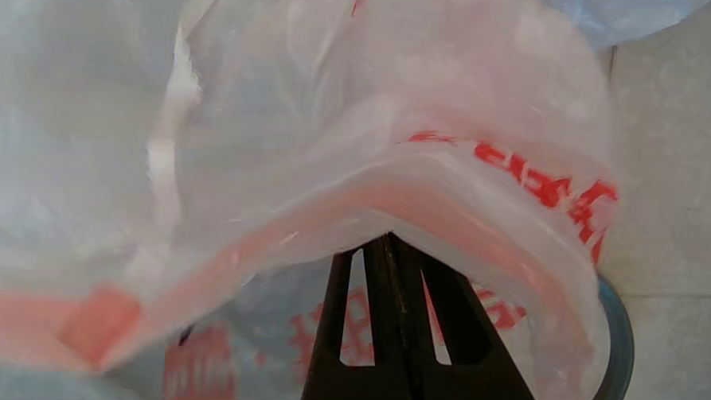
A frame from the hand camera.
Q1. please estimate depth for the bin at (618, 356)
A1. That's 484 millimeters.

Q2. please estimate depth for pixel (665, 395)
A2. That's 496 millimeters.

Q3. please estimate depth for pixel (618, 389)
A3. That's 488 millimeters.

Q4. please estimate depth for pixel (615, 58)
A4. That's 419 millimeters.

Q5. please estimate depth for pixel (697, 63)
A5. That's 417 millimeters.

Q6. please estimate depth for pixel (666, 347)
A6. That's 484 millimeters.

